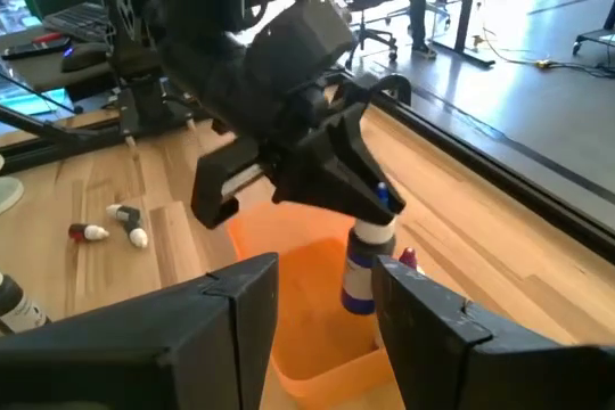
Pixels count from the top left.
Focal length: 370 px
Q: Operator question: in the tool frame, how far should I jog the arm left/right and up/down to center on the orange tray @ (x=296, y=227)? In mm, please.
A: It's 9 millimetres to the left and 108 millimetres down.
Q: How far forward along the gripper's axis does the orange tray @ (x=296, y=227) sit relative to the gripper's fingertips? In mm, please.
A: Looks like 276 millimetres.
